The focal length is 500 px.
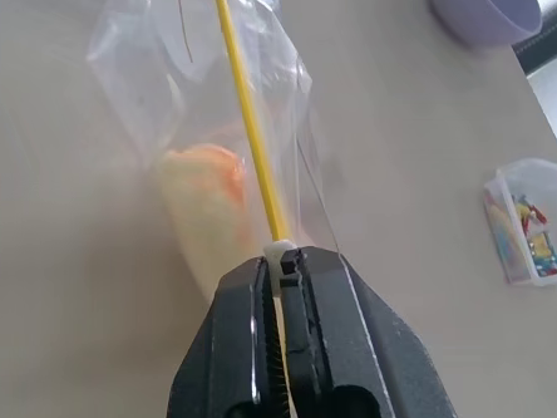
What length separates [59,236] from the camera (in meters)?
0.197

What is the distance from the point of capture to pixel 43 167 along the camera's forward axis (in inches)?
8.10

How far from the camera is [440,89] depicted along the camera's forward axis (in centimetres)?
46.9

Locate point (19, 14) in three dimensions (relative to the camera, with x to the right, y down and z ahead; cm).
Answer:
(-12.3, -9.3, 22.9)

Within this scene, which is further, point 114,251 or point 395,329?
point 114,251

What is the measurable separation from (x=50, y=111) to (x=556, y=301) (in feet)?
1.496

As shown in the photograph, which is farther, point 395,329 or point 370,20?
point 370,20

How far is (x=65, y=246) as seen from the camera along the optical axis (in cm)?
19.6

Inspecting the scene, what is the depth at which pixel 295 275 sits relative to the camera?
0.083 m

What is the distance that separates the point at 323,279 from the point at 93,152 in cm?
17.6

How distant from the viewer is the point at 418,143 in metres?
0.405

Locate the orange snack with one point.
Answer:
[206,201]

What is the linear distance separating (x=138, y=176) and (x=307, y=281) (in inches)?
6.76

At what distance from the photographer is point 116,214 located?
0.711ft

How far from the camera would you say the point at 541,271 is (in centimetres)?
43.9

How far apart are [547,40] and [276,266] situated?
2.927ft

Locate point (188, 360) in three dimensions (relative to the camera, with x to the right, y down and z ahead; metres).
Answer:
(-0.013, 0.021, 0.068)

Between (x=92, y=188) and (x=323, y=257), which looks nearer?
(x=323, y=257)
